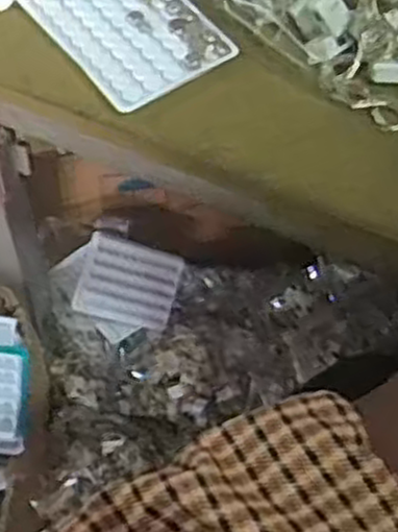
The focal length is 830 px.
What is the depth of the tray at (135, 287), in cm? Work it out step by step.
Edges: (81, 268), (176, 297)
Real size ≈ 12.2 cm
Apparent size = √((176 - 81)² + (297 - 268)²) = 99 px
Depth = focal length · real size / apparent size = 830 · 12.2 / 99 = 102.3 cm
